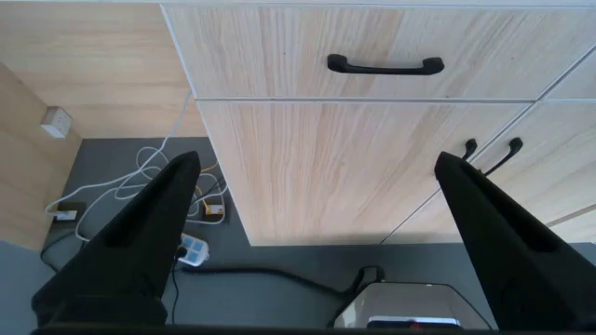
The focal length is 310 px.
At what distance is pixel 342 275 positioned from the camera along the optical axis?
3.300ft

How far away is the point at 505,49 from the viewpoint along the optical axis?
0.335 metres

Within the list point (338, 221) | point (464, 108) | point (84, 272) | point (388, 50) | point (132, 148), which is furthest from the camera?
point (132, 148)

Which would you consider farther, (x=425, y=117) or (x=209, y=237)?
(x=209, y=237)

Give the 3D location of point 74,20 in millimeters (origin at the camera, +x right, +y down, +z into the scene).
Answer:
(-547, -365, 766)

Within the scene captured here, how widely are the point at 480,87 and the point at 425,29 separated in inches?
5.17

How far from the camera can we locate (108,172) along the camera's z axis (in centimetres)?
109.8

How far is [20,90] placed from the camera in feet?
3.002

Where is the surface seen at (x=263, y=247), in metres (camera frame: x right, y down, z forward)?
(-0.113, 0.257, 1.028)

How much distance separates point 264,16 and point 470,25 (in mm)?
203

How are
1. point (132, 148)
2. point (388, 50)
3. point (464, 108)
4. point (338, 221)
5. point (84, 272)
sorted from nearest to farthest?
1. point (84, 272)
2. point (388, 50)
3. point (464, 108)
4. point (338, 221)
5. point (132, 148)

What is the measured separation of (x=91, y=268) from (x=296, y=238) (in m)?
0.885

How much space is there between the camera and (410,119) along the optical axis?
1.441 ft

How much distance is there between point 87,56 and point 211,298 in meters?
0.781

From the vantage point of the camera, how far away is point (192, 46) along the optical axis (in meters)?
0.312

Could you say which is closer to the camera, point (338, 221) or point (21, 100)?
point (338, 221)

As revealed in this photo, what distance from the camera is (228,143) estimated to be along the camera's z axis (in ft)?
1.546

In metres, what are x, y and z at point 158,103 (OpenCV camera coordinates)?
(-0.455, -0.216, 1.021)

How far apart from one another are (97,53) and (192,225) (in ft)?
1.893

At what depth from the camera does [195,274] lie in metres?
0.978

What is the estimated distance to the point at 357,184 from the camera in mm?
619

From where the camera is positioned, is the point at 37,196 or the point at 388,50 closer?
the point at 388,50

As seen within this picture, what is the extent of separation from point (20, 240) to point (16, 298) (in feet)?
0.561
